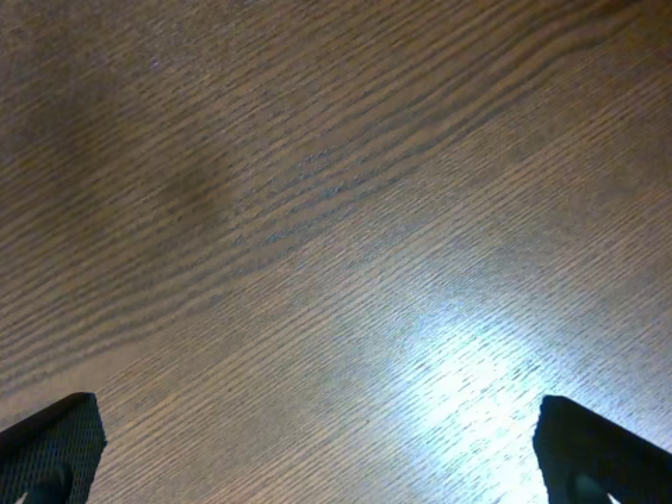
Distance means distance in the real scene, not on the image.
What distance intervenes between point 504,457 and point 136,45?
235mm

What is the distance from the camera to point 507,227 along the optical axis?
20.3 cm

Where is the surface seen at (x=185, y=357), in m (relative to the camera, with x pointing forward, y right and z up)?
(0.176, -0.060, -0.042)

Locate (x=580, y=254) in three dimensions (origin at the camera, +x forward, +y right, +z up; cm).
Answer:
(21.3, 11.2, -0.1)

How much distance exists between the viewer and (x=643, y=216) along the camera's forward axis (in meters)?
0.218

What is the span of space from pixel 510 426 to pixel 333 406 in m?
0.086

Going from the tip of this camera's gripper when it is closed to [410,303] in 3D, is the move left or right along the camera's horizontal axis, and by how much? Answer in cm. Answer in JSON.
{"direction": "right", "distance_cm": 3.7}

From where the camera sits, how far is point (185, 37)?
0.165 metres

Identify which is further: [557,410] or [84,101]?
[84,101]

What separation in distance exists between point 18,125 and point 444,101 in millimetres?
163

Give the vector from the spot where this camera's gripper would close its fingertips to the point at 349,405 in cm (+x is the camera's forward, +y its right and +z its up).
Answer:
(9.9, 1.0, -3.1)

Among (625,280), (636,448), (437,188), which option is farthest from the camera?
(625,280)

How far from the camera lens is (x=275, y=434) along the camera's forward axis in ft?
0.616

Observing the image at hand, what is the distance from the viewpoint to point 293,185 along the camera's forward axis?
0.590 feet

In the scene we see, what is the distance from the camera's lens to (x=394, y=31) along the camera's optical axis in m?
0.183

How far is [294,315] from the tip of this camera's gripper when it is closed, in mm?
91

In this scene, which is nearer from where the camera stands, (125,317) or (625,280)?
(125,317)

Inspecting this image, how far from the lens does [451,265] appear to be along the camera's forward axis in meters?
0.198

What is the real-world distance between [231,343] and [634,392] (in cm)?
19.6

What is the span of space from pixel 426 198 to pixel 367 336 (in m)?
0.063

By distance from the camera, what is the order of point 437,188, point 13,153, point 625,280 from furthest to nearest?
point 625,280 → point 437,188 → point 13,153

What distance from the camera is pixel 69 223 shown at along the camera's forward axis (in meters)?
0.162

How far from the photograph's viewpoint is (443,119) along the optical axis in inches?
7.54

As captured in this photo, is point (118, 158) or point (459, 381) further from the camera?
point (459, 381)

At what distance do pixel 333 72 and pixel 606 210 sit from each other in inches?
5.51

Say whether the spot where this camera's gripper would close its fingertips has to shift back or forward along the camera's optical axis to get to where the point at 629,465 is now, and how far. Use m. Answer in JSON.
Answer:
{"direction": "back", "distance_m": 0.026}

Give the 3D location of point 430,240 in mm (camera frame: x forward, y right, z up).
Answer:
(195, 40, 5)
